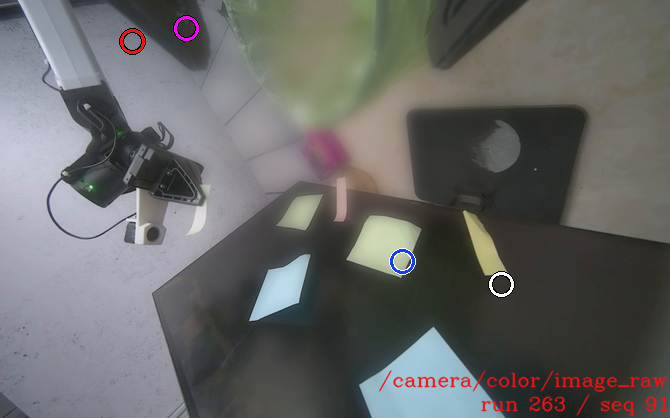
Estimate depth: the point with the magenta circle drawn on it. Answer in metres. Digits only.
0.076
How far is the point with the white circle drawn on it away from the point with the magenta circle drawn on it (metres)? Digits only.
0.281
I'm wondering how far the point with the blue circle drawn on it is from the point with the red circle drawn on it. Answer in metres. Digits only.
0.906
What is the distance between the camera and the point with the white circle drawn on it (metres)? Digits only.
0.218
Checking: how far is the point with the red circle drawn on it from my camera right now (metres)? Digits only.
0.669
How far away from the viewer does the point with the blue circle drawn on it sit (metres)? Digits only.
0.277
